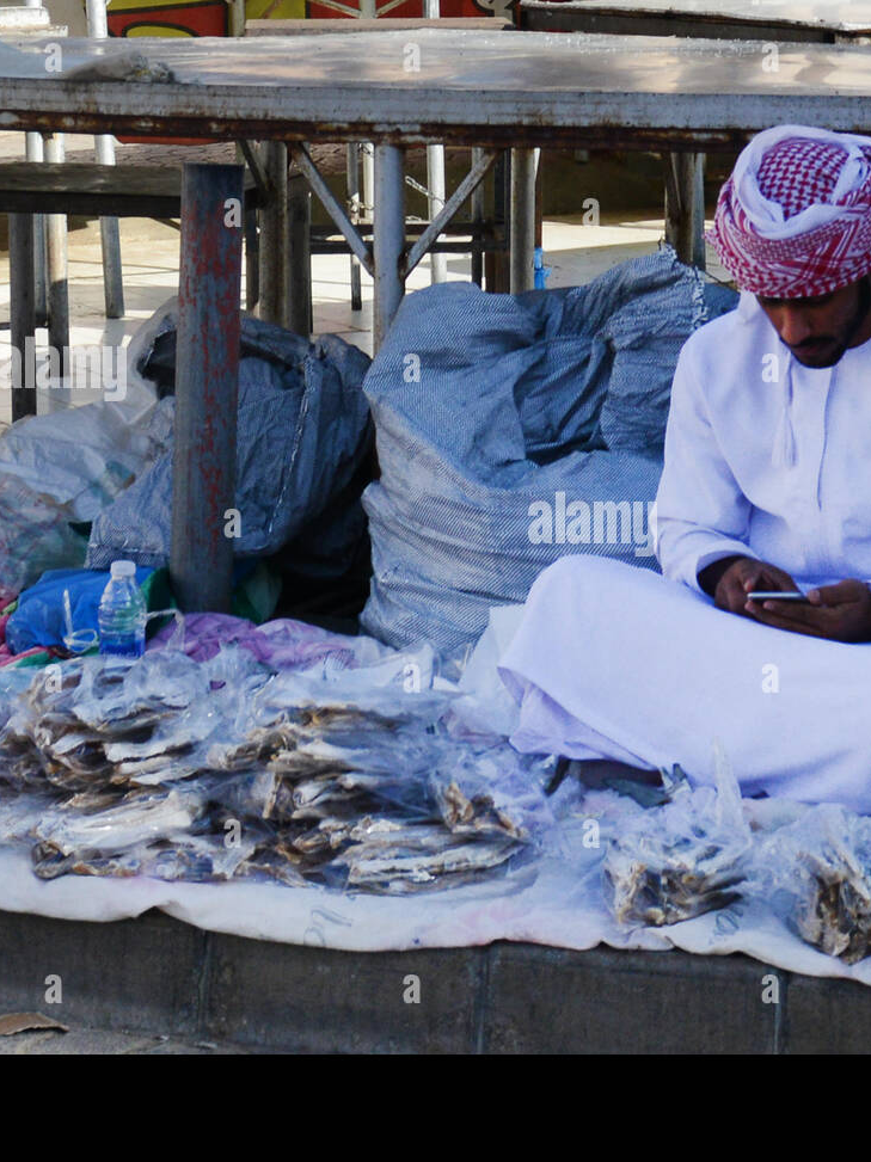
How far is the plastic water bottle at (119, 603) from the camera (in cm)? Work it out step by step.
Edges: (122, 559), (122, 657)
Actual size ≈ 18.4 cm
Size in the image = 657 − 559 = 98 px
Focal length ≈ 1950 px
Depth = focal length × actual size ÷ size in the image = 1950 × 18.4 ÷ 98 = 366.1 cm
